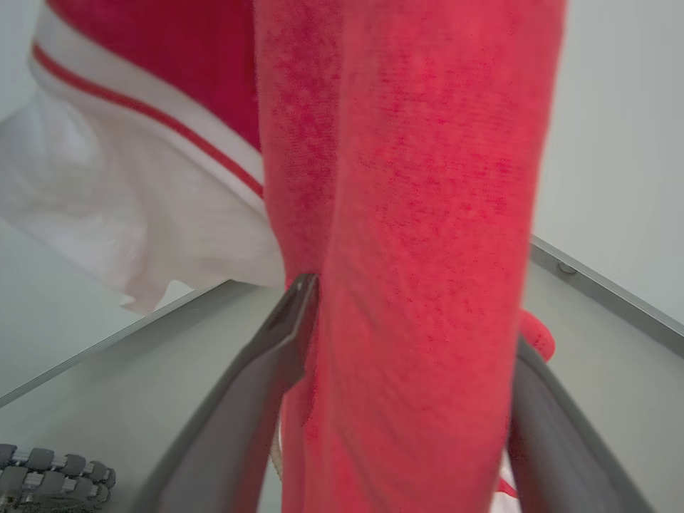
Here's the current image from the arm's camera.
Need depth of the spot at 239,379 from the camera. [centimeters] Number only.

7.4

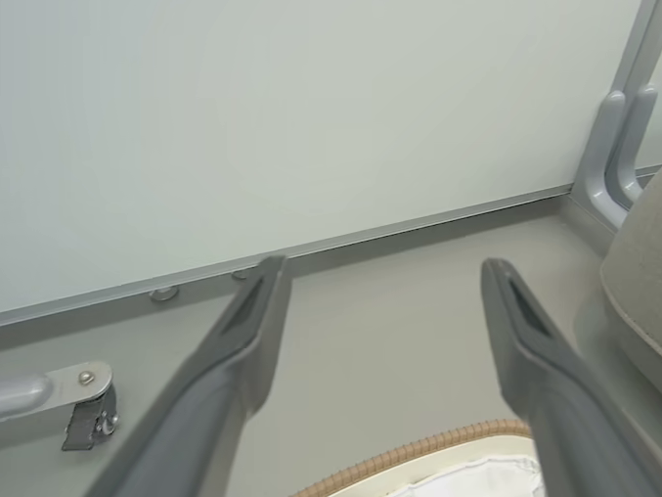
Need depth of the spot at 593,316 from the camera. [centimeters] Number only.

63.3

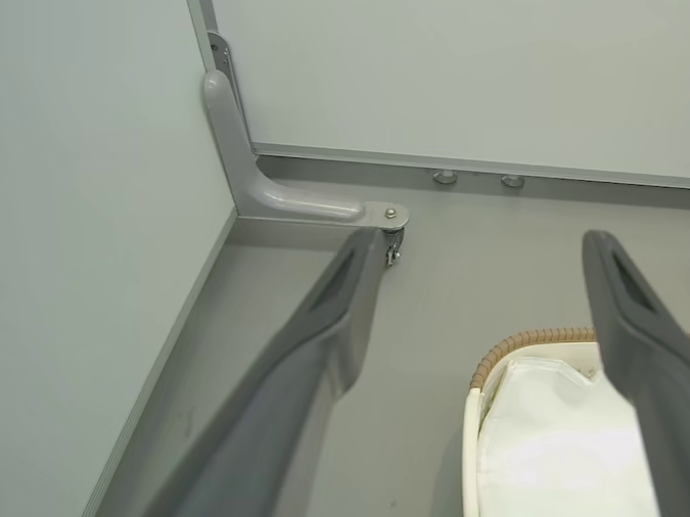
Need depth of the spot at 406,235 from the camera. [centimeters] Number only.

70.8

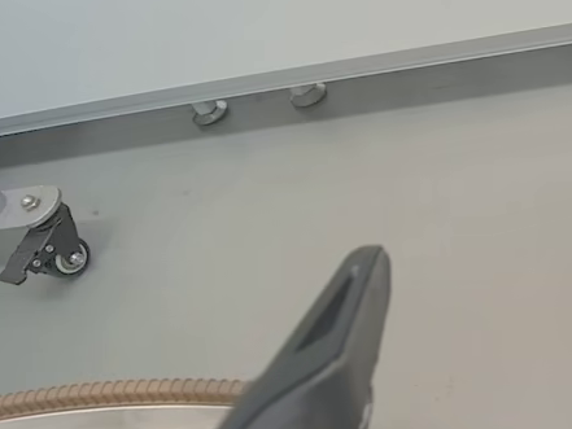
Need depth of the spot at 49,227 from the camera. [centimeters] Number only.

62.8

